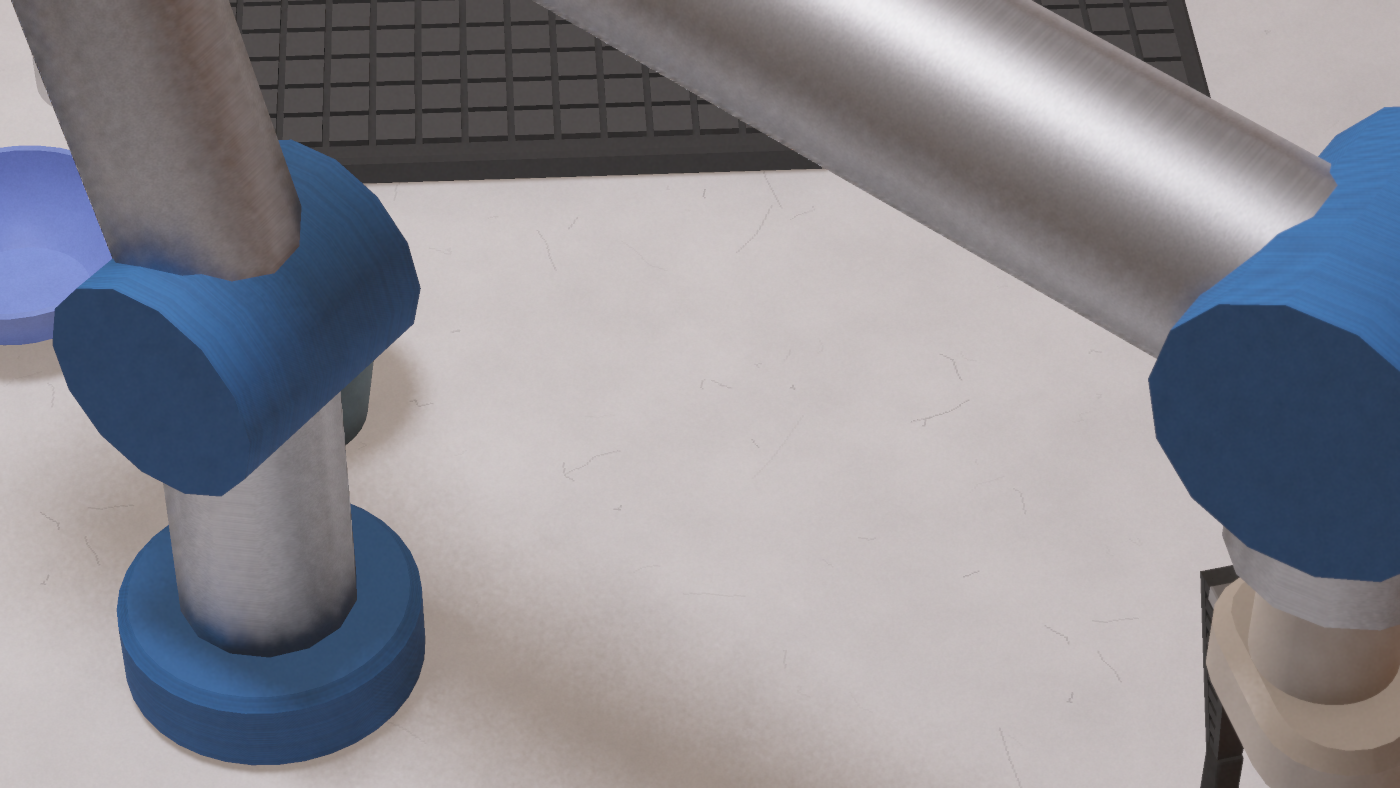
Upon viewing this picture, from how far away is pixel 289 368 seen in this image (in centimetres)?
108.3

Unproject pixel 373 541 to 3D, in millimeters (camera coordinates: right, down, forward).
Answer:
(-116, 52, 1226)

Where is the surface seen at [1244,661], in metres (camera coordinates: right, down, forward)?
(0.145, 0.071, 0.918)

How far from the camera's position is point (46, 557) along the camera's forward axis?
1.267 metres

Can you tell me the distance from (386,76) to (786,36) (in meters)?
0.608

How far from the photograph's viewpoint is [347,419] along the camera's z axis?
129.9 centimetres

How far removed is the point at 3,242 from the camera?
1.383 metres

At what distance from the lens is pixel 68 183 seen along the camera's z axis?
4.530ft

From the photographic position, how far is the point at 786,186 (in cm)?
142.2

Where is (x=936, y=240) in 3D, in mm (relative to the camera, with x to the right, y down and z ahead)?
(96, -62, 1399)

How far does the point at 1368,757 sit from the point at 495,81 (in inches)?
25.59

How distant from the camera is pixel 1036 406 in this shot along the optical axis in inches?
52.35

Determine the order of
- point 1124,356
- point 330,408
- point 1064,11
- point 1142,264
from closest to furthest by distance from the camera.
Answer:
point 1142,264, point 330,408, point 1124,356, point 1064,11

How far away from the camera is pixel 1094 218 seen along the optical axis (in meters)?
0.832

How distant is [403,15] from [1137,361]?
0.356 metres

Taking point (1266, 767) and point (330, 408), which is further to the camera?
point (330, 408)

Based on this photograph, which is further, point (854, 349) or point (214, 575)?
point (854, 349)

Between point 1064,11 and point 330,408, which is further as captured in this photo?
point 1064,11

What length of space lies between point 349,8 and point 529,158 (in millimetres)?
123

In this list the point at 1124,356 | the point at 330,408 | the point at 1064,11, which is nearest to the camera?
the point at 330,408

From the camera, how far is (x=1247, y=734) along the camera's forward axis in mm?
916

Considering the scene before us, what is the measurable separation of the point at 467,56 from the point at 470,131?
0.050m

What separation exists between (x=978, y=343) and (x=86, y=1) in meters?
0.454
